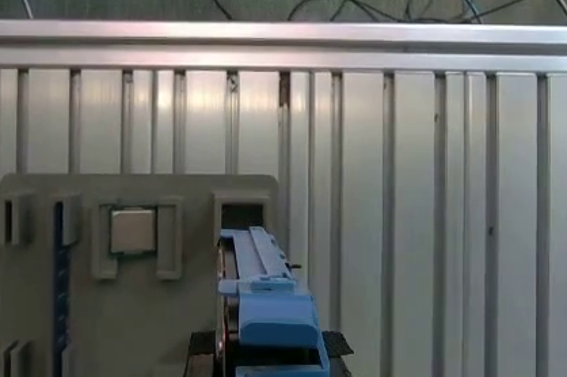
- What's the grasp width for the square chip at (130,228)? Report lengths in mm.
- 32 mm.
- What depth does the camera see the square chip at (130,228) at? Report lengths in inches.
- 15.3 in.
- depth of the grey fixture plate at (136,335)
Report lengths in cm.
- 39.6 cm.
